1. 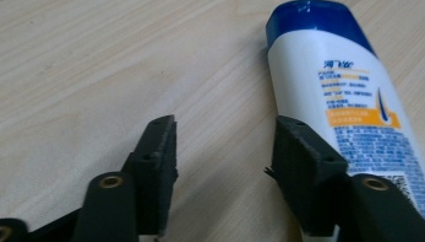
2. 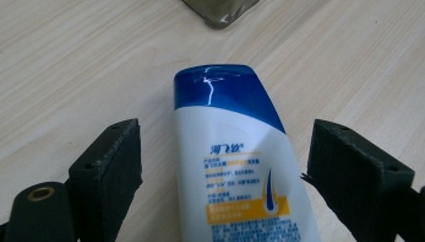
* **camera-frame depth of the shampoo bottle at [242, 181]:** 10.9 cm
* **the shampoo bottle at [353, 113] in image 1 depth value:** 10.8 cm
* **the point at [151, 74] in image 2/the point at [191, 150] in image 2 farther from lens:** the point at [151, 74] in image 2
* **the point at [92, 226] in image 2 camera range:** 6.6 cm
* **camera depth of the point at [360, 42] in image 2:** 18.6 cm
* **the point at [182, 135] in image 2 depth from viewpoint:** 11.9 cm
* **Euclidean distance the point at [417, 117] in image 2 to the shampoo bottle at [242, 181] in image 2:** 13.4 cm
